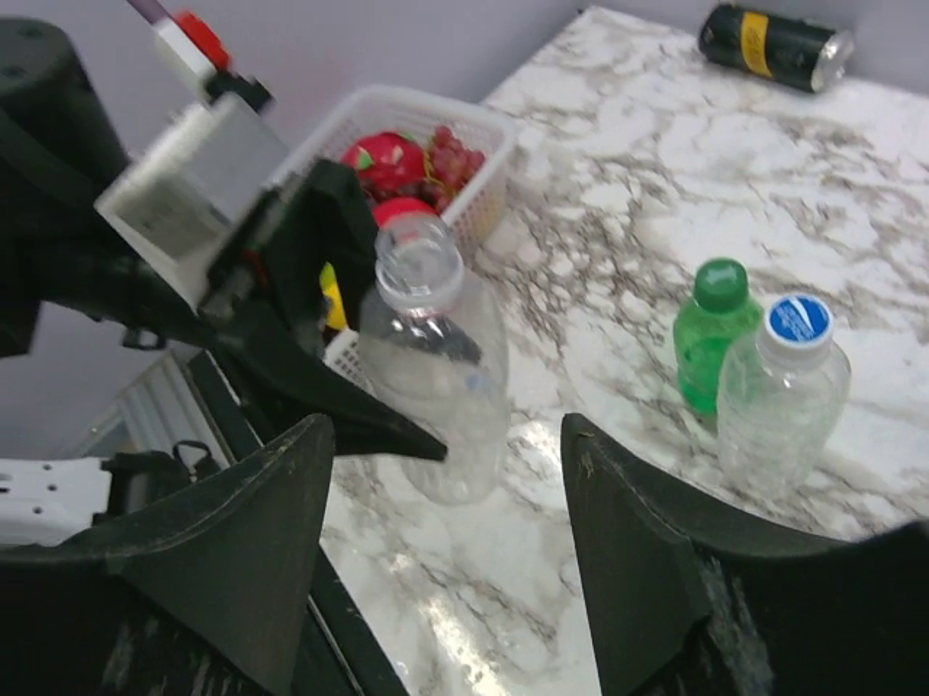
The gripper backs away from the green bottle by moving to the left.
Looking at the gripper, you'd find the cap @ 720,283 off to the right in this shot.
